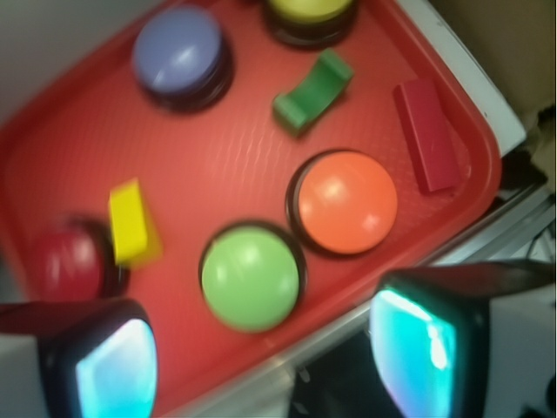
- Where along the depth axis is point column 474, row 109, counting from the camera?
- About 227 millimetres
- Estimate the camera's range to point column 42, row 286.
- About 219 millimetres
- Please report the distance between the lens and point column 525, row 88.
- About 231 millimetres
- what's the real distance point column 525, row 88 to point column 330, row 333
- About 277 millimetres
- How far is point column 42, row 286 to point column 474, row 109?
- About 385 millimetres
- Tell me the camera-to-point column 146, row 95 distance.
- About 257 millimetres
